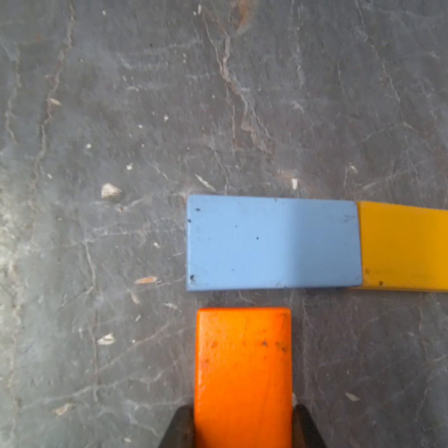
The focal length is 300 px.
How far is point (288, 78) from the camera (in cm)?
12.5
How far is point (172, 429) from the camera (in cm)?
8.3
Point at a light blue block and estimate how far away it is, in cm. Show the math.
Location: (272, 242)
Opposite edges: (187, 243), (359, 243)
Apparent span = 359 - 187 = 172 px
True span ~ 5.9 cm
Distance from the camera = focal length * true span / apparent span = 300 * 5.9 / 172 = 10.3 cm
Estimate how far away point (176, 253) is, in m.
0.106
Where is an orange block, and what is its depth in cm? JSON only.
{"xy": [243, 363], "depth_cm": 8.7}
